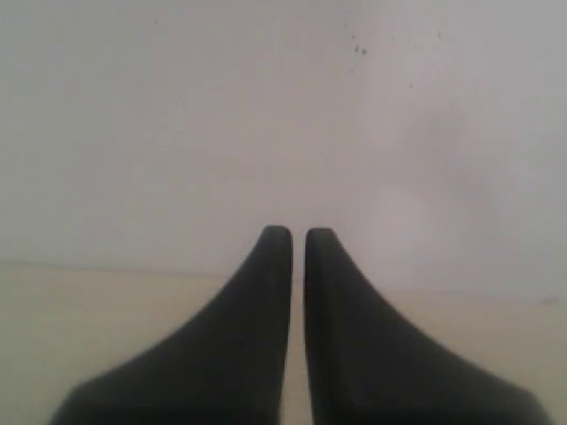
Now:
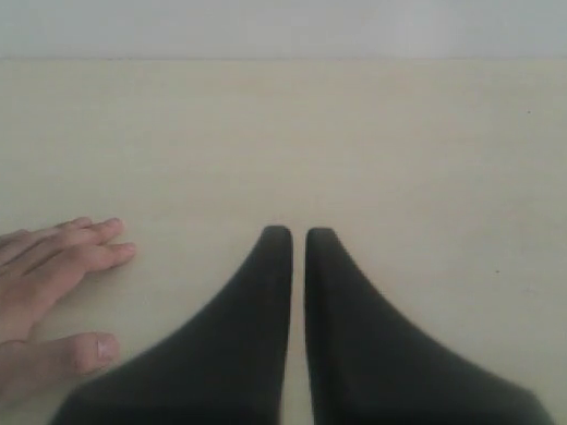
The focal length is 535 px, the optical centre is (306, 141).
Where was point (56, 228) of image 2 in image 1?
out of view
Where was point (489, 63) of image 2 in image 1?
[447, 301]
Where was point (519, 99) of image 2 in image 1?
[476, 343]
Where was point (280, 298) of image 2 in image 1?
on the gripper
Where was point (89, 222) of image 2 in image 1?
out of view
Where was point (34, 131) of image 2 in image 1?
out of view
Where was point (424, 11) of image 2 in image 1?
[387, 248]
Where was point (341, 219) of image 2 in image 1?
out of view
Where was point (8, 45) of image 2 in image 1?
out of view
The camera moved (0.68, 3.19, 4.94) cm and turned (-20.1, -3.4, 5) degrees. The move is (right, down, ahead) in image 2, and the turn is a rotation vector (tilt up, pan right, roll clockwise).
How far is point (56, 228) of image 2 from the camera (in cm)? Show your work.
In image 1: out of view, so can't triangulate
Depth by eye ≈ 36.7 cm
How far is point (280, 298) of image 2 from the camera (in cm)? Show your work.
In image 1: it moves with the camera, so can't triangulate
Depth by eye ≈ 8.5 cm
